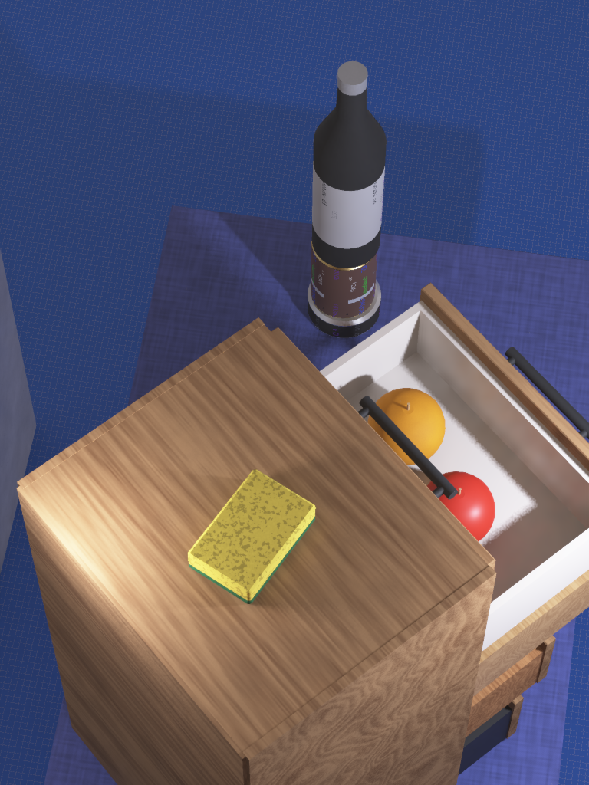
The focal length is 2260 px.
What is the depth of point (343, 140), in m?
2.31
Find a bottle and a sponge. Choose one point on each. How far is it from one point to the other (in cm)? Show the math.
Bottle: at (348, 175), depth ≈ 233.5 cm
Sponge: at (251, 536), depth ≈ 184.6 cm
Gap across the image ≈ 35.3 cm
Depth gap = 233.5 − 184.6 = 48.9 cm
Total distance = √(gap across the image² + depth gap²) = √(35.3² + 48.9²) = 60.3 cm
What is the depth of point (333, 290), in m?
2.53
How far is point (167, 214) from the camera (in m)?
3.46
